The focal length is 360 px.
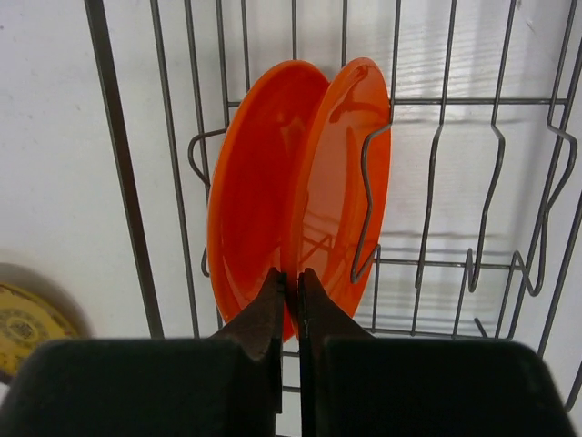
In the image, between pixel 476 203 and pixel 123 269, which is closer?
pixel 476 203

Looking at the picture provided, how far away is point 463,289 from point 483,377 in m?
0.265

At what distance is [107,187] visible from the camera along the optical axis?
0.945 feet

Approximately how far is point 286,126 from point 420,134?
0.108 metres

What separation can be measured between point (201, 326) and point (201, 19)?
24.7 cm

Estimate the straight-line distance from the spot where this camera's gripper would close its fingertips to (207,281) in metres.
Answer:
0.175

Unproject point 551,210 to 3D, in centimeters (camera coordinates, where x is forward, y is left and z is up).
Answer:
(24.0, -18.0, 0.5)

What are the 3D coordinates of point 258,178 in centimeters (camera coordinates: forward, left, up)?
(16.3, 1.4, 1.8)

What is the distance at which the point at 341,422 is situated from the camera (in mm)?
32

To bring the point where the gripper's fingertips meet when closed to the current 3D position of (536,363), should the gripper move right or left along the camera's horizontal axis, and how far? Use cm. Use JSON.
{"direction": "right", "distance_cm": 2.6}

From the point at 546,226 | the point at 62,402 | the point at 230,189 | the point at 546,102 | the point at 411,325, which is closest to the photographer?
the point at 62,402

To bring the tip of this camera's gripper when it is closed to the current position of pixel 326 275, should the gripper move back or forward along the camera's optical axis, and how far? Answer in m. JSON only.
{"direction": "forward", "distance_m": 0.056}

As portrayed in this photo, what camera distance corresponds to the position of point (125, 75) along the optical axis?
0.254 meters

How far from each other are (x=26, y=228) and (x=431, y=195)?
1.108 feet

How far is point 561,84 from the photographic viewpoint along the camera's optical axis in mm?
212

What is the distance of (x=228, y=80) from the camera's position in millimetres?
244

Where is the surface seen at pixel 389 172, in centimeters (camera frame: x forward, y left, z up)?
(24.6, -6.9, 3.2)

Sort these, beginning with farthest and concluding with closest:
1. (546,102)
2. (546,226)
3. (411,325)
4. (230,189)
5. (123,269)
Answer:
(123,269)
(411,325)
(546,226)
(546,102)
(230,189)

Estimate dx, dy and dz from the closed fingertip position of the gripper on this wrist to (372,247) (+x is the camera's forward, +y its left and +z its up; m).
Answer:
(0.095, -0.058, 0.004)

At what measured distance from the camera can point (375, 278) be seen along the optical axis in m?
0.276

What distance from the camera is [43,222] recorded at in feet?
1.016

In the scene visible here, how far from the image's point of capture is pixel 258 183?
164 mm

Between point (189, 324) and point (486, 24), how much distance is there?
1.048 feet

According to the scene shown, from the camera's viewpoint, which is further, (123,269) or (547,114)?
(123,269)

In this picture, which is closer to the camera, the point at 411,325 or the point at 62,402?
the point at 62,402

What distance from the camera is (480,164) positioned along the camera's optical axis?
0.236m

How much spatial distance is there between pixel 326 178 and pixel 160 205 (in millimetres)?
155
